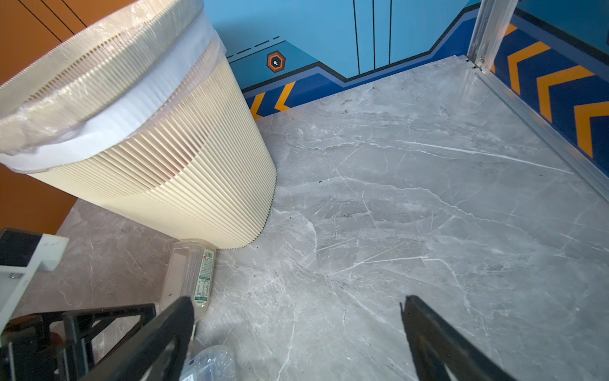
[request] from the fingertips, is the cream slatted bin at pixel <187, 177> under 41 cm away
Return a boolean.
[reply] True
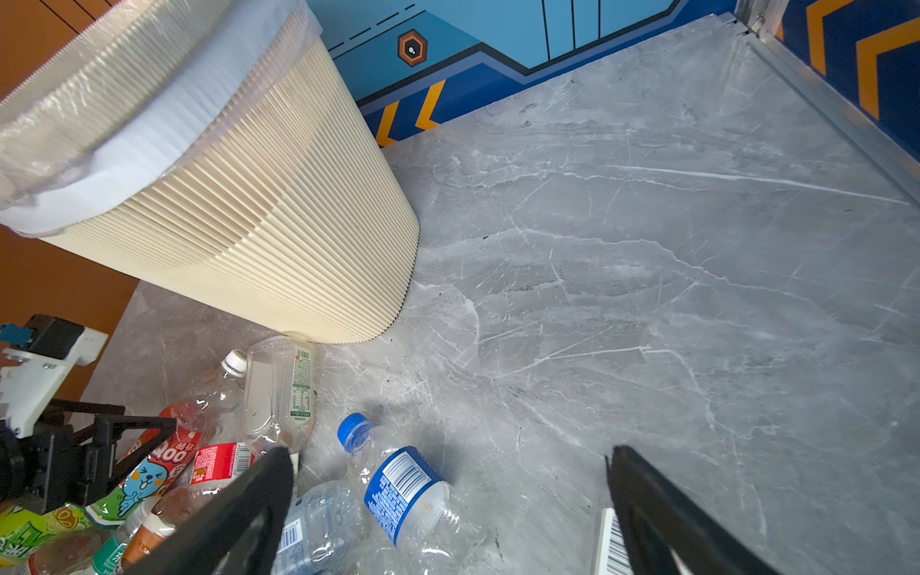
[request] from the fingertips, is the barcoded label at pixel <404, 476> under 8 cm away
Return a boolean.
[reply] False
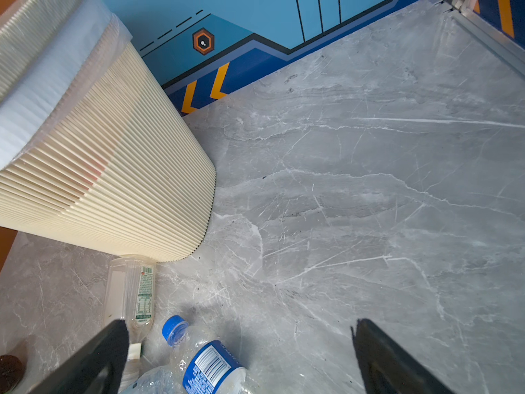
[request] from the fingertips, is the cream slatted bin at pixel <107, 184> under 10 cm away
Return a boolean.
[reply] False
